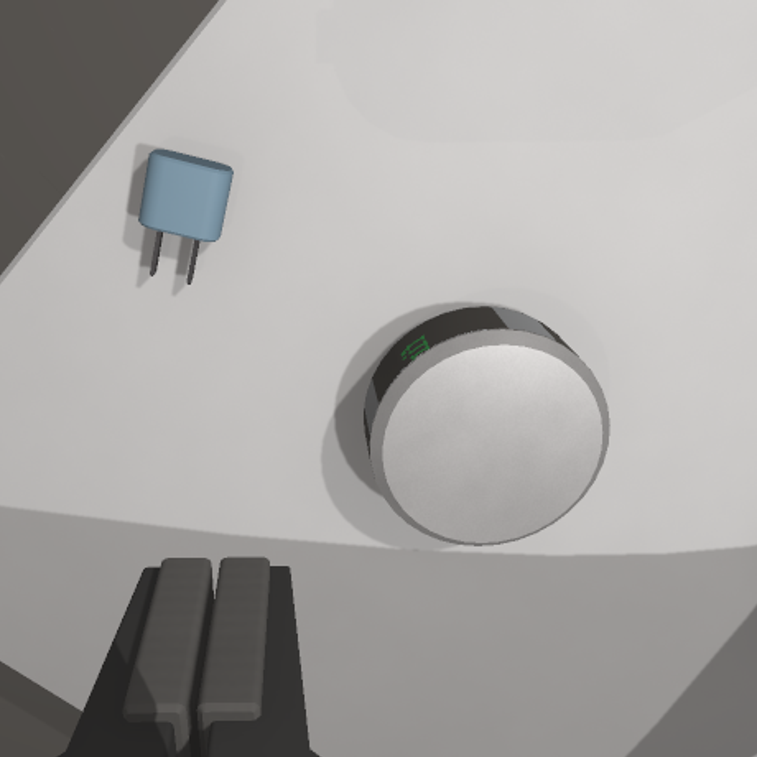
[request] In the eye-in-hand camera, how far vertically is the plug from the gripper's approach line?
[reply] Up by 0.3 in.
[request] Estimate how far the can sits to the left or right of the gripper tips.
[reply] Right by 2.8 in.
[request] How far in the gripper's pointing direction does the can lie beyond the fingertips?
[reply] 6.8 in.
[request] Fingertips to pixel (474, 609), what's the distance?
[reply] 11.0 in.
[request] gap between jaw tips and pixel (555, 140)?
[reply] 9.2 in.
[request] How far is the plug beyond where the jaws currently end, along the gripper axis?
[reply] 7.5 in.
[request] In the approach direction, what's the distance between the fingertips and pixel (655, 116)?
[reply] 8.4 in.
